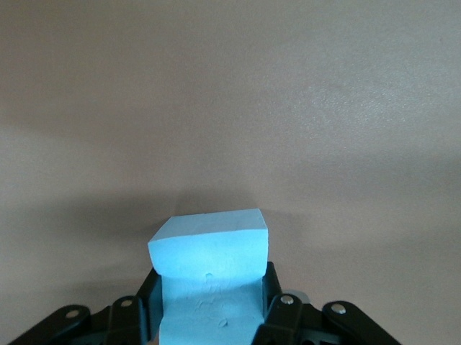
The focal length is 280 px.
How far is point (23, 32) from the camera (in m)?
0.19
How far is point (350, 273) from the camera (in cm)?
19.3
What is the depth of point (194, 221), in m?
0.17
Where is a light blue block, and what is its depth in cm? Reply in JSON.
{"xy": [209, 256], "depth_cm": 13.4}
